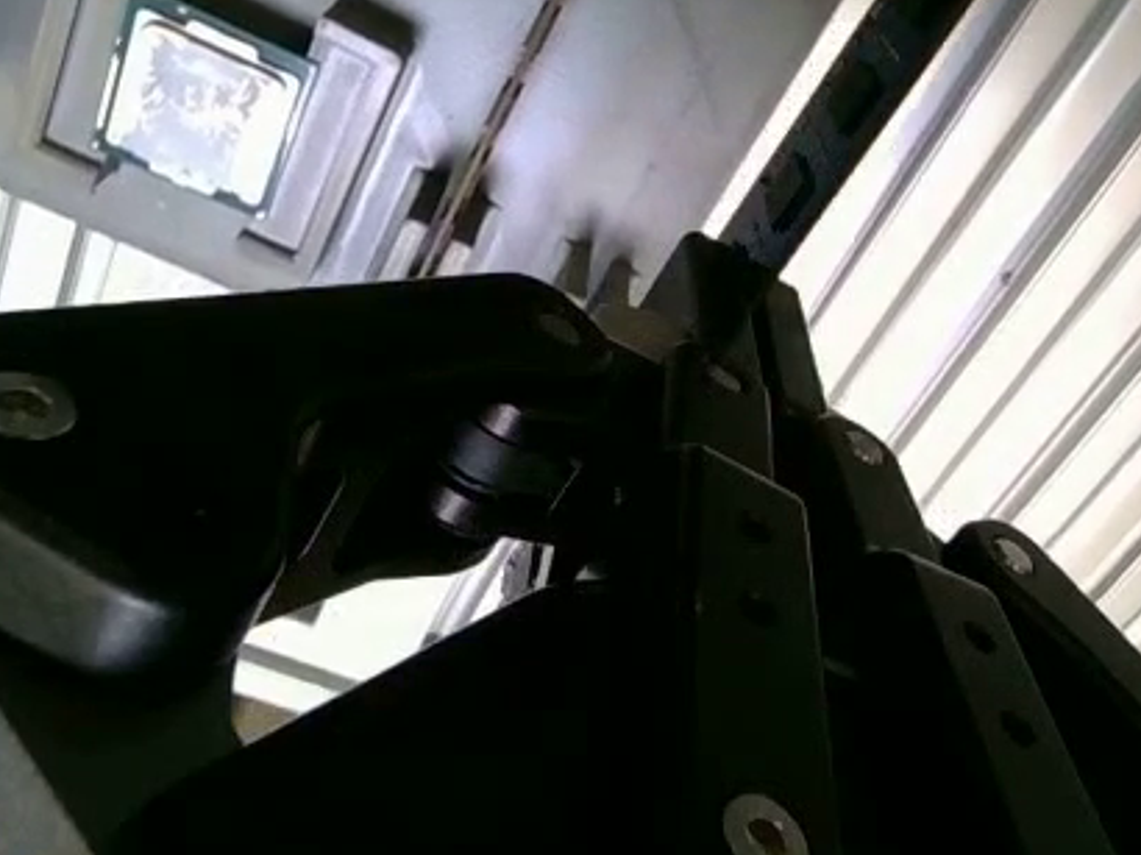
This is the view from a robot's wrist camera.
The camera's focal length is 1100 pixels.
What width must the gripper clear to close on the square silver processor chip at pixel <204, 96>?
3.5 centimeters

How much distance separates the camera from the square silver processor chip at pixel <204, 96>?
21.7 centimeters

